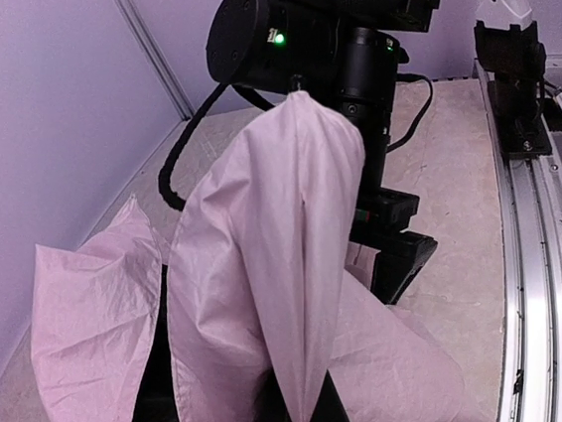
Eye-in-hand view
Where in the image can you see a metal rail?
x=541, y=261

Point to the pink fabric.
x=304, y=261

